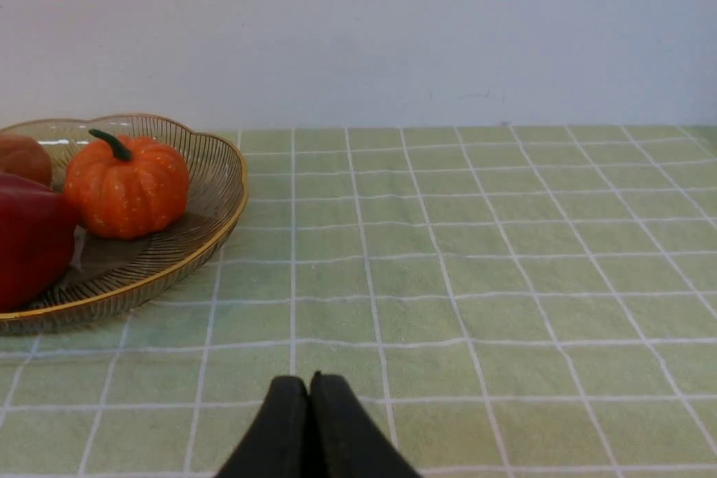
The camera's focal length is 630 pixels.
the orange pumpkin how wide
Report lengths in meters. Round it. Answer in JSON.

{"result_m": 0.08}

